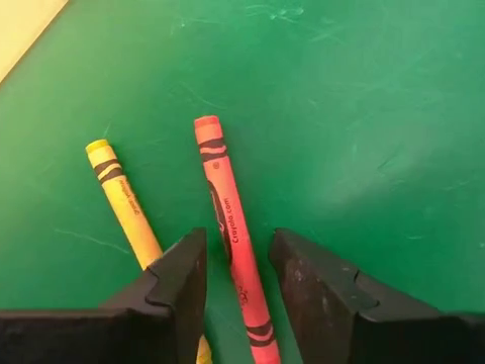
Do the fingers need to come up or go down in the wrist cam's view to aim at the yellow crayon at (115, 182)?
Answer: up
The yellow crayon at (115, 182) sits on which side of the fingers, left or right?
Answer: left
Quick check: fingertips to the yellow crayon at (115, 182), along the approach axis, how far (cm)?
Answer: 0.7cm
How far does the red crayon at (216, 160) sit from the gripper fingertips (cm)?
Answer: 2.9cm
